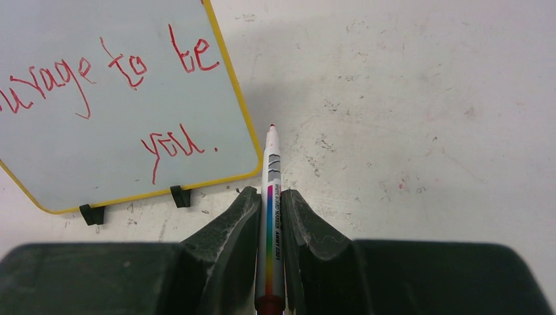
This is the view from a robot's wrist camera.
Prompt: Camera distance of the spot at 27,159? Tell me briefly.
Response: Estimated at 37.0 cm.

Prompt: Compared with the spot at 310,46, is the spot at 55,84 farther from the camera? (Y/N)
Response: N.

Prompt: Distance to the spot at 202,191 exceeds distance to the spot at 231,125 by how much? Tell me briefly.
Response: Just about 7.2 cm.

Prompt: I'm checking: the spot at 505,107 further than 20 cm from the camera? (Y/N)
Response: Y.

